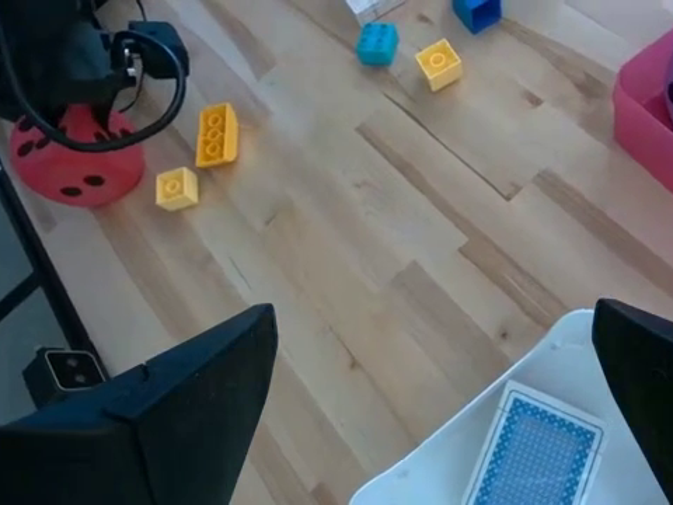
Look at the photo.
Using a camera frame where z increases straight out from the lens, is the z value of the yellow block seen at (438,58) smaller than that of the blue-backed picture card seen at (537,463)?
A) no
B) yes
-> A)
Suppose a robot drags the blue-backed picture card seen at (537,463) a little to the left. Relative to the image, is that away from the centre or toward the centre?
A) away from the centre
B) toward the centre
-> B)
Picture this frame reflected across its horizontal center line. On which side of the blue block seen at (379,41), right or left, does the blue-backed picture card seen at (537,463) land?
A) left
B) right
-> B)
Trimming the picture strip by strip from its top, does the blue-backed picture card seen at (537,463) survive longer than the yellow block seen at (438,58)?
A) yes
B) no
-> A)
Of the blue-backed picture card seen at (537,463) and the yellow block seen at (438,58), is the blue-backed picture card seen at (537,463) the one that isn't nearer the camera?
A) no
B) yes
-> A)
